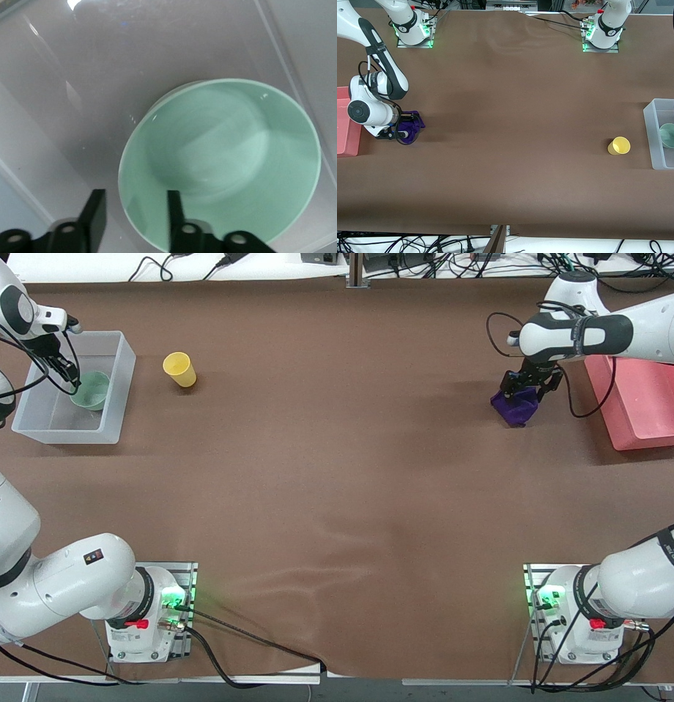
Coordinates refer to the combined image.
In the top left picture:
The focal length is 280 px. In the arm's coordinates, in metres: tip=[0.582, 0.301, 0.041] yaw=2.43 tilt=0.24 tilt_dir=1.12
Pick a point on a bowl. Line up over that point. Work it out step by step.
Bowl: pixel (225, 157)
Going straight down, the gripper lands at: (136, 187)
Error right in the picture ≈ 0.067 m
Error up in the picture ≈ 0.001 m
Picture right, in the arm's axes = (cos(yaw), sin(yaw)) = (cos(2.43), sin(2.43)) = (-0.757, 0.653)
Picture up, in the arm's axes = (-sin(yaw), cos(yaw)) = (-0.653, -0.757)
Move = error right × picture right + error up × picture up = 0.067 × (-0.757, 0.653) + 0.001 × (-0.653, -0.757) = (-0.051, 0.043) m
New position = tip + move = (0.582, 0.301) + (-0.051, 0.043) = (0.531, 0.344) m
Length of the move = √((-0.051)² + 0.043²) = 0.067 m
Lined up already (within 0.02 m)? 0.067 ≥ 0.02, so no
